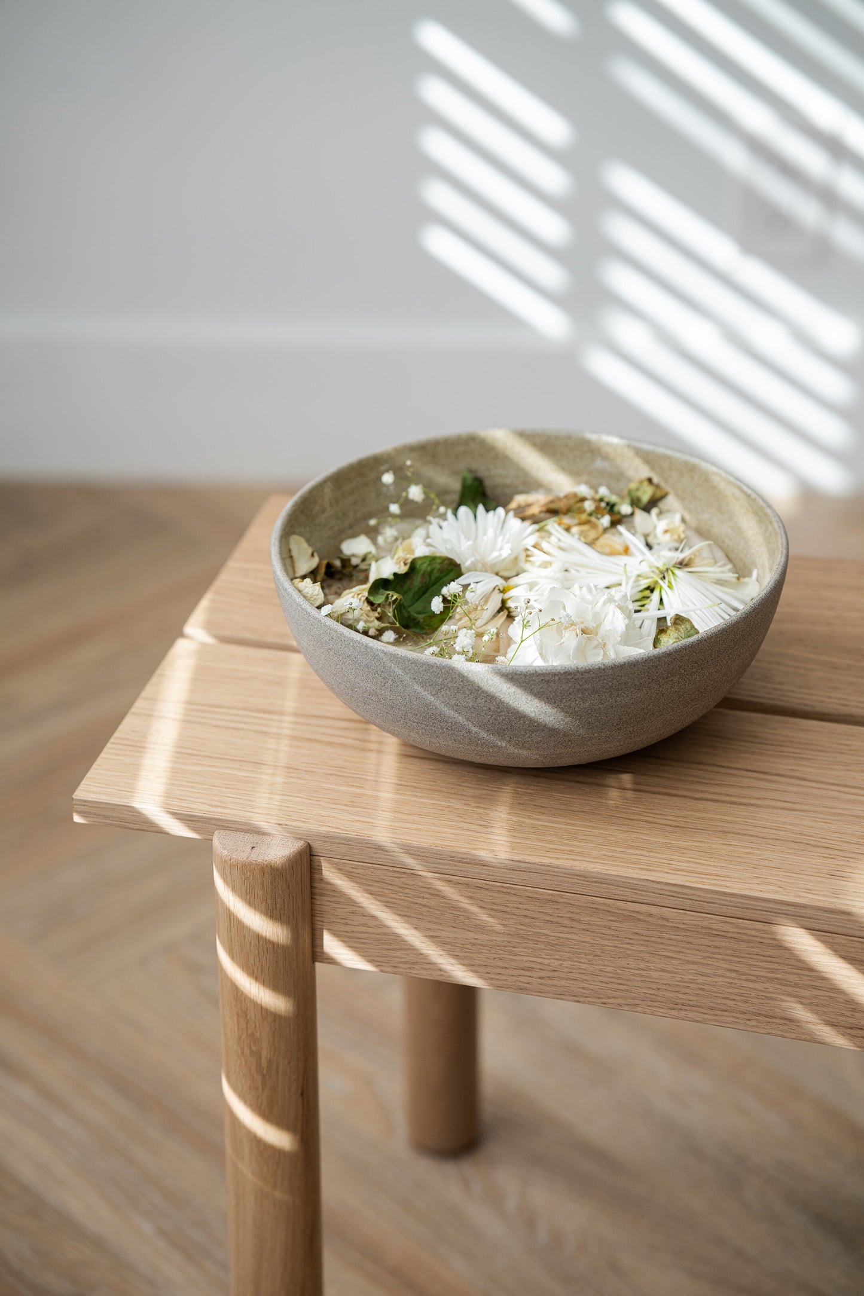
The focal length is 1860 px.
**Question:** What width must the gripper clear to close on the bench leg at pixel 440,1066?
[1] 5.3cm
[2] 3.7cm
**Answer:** 1

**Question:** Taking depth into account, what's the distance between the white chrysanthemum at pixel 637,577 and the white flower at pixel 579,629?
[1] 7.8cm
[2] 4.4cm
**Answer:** 1

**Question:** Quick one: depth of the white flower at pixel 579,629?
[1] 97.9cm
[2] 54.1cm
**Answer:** 1

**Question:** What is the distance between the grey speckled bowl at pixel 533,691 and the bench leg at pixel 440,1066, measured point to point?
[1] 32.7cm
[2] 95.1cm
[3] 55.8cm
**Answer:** 3

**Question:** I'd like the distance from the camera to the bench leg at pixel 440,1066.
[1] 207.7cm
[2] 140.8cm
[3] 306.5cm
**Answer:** 2

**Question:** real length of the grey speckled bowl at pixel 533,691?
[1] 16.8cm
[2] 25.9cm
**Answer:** 2

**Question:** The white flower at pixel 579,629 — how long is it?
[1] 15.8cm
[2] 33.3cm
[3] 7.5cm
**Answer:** 3

